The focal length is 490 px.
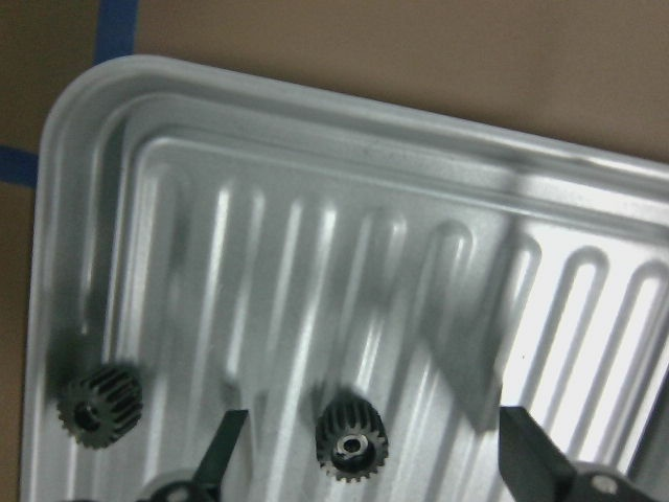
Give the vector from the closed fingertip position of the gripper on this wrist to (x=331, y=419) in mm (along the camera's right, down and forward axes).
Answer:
(-13, -7, -16)

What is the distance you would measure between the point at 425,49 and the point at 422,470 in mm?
126

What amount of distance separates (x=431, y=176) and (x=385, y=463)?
91 millimetres

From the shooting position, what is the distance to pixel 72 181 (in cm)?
12.6

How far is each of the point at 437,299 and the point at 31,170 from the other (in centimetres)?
12.1

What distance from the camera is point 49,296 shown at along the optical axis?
0.429 ft

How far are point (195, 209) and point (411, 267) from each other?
63 millimetres

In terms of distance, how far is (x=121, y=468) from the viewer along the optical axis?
6.09 inches

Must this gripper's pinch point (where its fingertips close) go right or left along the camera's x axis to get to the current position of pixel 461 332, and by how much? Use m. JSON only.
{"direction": "right", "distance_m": 0.025}

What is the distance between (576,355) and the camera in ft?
0.481

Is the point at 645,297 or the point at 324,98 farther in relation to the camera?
the point at 645,297

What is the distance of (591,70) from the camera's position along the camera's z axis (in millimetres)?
130

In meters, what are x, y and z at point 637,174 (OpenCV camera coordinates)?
(0.078, -0.020, 0.126)

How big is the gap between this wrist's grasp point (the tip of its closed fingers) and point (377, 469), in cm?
1.3

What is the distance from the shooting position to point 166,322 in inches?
5.64

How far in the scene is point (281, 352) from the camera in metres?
0.146

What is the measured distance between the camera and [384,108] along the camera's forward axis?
121 mm

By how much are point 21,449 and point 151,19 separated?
0.458ft

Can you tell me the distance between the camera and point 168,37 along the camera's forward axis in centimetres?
12.8

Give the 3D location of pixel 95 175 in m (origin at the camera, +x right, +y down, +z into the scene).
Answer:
(-0.065, -0.020, 0.130)

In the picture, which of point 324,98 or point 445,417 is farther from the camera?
point 445,417

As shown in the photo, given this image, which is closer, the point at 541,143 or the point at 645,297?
the point at 541,143

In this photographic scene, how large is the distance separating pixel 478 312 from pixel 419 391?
1.20 inches

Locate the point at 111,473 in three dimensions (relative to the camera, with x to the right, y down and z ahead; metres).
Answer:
(-0.072, 0.071, 0.155)
